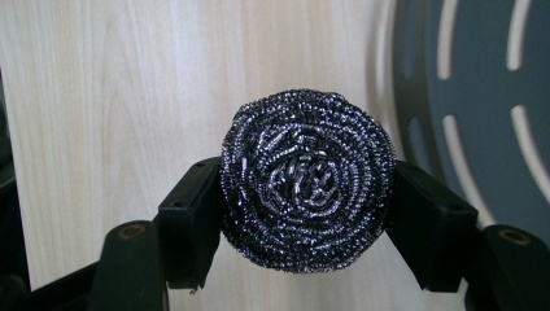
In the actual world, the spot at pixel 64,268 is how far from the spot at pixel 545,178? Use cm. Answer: 30.1 cm
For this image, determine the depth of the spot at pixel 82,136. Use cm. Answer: 17.1 cm
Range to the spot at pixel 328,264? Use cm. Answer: 7.4 cm
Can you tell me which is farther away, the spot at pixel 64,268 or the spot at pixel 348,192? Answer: The spot at pixel 64,268
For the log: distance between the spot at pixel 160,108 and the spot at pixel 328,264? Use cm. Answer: 13.9 cm
